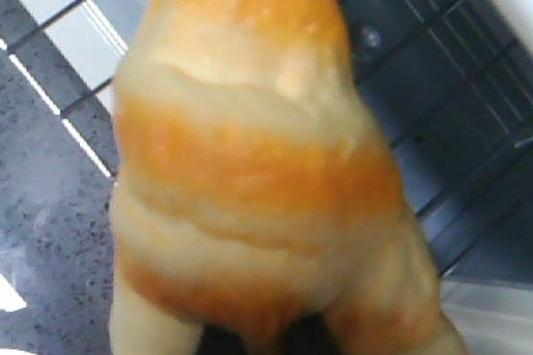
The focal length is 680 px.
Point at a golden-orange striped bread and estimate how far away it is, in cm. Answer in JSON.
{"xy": [260, 211], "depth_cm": 10.5}
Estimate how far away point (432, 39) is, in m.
0.287
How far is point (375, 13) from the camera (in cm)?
28.3
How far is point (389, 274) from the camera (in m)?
0.118
